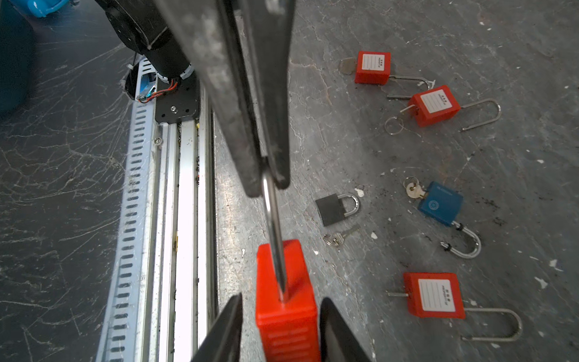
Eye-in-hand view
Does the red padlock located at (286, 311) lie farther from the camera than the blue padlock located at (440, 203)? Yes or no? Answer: No.
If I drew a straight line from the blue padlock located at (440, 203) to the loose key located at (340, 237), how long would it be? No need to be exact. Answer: Straight-line distance, the blue padlock located at (440, 203) to the loose key located at (340, 237): 12 cm.
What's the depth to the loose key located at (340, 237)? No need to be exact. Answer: From the viewpoint of this photo, the loose key located at (340, 237) is 27 cm away.
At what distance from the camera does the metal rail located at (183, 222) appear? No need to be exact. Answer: The z-distance from the camera to the metal rail located at (183, 222) is 30 cm.
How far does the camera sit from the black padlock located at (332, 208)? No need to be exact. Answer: The camera is separated from the black padlock located at (332, 208) by 27 cm.
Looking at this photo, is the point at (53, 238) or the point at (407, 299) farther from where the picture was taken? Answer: Depth comparison of the point at (53, 238) and the point at (407, 299): the farther is the point at (53, 238).
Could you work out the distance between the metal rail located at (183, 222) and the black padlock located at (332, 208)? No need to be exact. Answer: The Euclidean distance from the metal rail located at (183, 222) to the black padlock located at (332, 208) measures 20 cm.
